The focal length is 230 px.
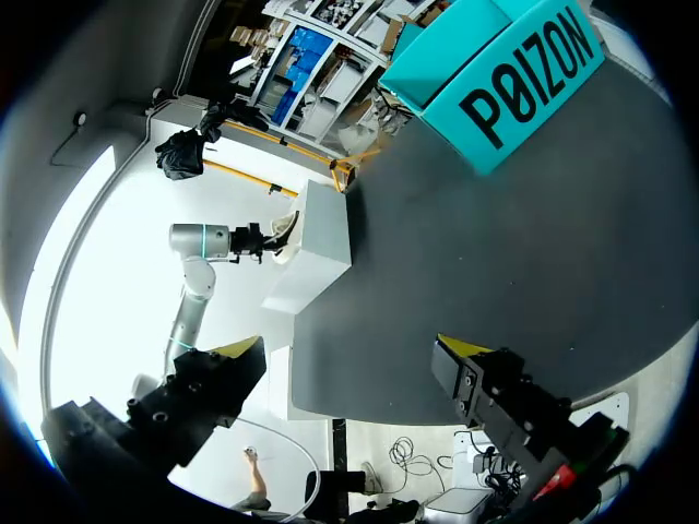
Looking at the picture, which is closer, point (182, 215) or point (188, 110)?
point (182, 215)

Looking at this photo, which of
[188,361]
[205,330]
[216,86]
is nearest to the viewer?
[188,361]

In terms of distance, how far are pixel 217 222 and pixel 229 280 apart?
492 millimetres

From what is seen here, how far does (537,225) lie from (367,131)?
2489mm

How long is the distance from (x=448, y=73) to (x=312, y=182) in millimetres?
508

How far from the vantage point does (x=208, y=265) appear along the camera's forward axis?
1.805ft

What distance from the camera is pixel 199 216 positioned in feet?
5.019

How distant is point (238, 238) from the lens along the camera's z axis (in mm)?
619

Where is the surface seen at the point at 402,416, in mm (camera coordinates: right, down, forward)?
(86, 257, 307)

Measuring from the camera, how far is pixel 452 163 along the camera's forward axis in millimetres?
374

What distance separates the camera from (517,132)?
23.0 cm

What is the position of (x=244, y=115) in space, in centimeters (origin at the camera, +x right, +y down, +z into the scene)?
(-99.0, -135.2, 166.2)

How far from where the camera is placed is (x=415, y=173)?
0.466 metres

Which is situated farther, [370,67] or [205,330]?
[370,67]

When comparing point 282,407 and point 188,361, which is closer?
point 188,361

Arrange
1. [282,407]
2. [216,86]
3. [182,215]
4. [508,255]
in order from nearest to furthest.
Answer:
[508,255], [282,407], [182,215], [216,86]

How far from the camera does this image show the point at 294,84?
1.685 meters

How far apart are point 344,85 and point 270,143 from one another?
96.5 centimetres

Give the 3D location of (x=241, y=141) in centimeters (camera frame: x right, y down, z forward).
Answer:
(-108.2, -118.7, 189.1)

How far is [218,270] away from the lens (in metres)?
1.503

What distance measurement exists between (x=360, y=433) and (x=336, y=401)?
4.272ft

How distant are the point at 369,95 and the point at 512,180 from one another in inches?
98.57

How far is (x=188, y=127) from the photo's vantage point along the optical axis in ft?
5.251
